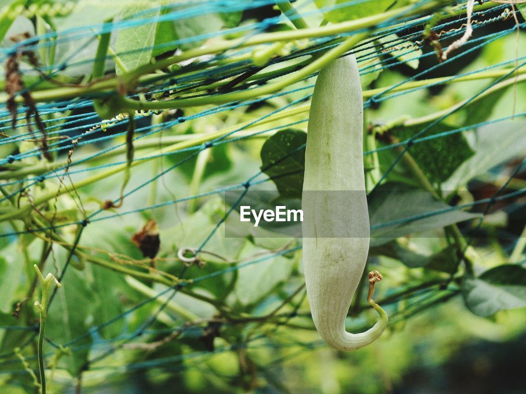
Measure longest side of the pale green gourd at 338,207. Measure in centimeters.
21.5 cm

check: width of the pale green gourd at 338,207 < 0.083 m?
Yes

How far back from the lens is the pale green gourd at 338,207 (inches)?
26.6 in

